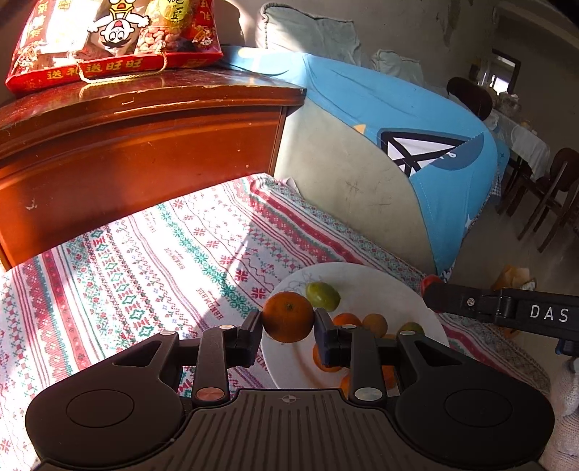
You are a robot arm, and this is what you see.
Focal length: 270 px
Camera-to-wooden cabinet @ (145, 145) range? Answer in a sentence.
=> The distance between the camera and the wooden cabinet @ (145, 145) comes out to 0.259 metres.
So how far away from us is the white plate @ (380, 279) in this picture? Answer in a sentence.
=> The distance between the camera and the white plate @ (380, 279) comes out to 0.309 metres.
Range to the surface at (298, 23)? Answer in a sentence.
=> The surface at (298, 23) sits 0.485 metres from the camera.
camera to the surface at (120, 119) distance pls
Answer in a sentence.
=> From where the picture was taken, the surface at (120, 119) is about 0.207 metres away.
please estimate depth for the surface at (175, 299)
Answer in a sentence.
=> From where the picture was taken, the surface at (175, 299) is about 0.240 metres away.
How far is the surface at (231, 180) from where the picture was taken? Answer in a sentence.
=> The surface at (231, 180) has a depth from the camera of 0.397 metres.
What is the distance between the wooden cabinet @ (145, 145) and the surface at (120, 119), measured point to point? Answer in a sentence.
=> The vector from the wooden cabinet @ (145, 145) to the surface at (120, 119) has a length of 0.054 metres.
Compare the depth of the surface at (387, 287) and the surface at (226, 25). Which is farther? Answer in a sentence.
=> Between the surface at (226, 25) and the surface at (387, 287), the one that lies farther from the camera is the surface at (226, 25).
